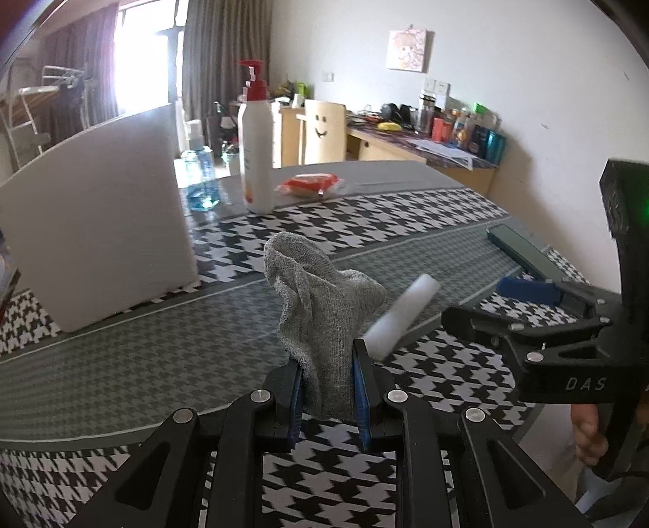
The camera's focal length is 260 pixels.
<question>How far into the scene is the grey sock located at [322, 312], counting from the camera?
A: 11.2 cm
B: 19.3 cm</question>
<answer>A</answer>
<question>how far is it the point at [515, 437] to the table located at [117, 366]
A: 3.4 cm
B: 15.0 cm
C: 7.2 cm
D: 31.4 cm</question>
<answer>D</answer>
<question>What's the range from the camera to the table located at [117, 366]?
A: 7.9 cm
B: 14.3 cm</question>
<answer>B</answer>
